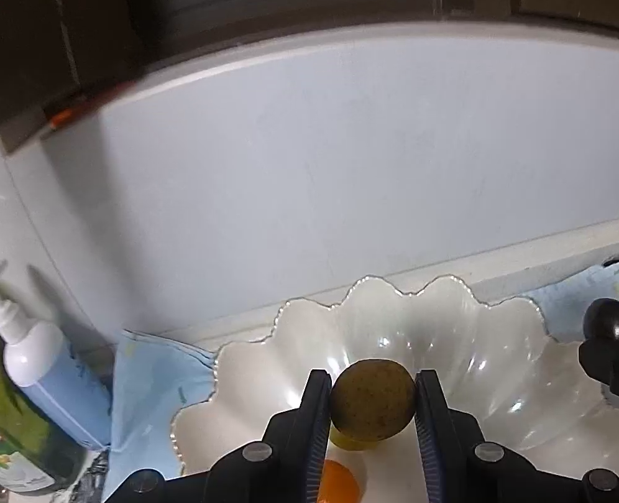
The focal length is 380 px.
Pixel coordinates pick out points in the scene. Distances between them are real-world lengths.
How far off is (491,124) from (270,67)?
0.161 meters

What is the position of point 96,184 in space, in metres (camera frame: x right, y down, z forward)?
(-0.147, -0.047, 0.231)

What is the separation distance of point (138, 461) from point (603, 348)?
33.2cm

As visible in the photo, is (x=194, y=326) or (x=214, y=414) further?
(x=194, y=326)

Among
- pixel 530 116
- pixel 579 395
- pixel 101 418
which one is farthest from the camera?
pixel 101 418

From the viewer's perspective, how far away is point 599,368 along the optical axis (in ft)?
0.369

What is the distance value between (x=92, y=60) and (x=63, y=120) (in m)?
0.050

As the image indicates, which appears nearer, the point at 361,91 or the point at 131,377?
the point at 361,91

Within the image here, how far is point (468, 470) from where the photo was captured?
2.64 inches

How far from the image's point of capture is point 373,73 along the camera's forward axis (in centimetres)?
21.9

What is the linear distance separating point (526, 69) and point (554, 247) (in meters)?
0.178

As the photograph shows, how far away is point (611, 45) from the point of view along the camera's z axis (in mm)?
222

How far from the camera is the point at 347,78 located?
0.721 feet

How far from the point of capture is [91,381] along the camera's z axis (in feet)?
0.879

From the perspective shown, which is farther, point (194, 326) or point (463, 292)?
point (194, 326)

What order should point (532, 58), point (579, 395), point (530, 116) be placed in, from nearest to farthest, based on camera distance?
point (579, 395), point (532, 58), point (530, 116)

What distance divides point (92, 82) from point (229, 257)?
16.1cm

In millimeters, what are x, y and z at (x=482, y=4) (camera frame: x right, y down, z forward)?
(135, -216, 251)

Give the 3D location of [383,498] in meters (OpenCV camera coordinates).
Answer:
(0.043, 0.159, 0.206)

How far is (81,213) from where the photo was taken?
0.785ft

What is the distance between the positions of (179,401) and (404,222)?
24.1 centimetres

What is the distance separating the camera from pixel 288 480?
0.073 meters

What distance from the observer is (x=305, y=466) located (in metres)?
0.075
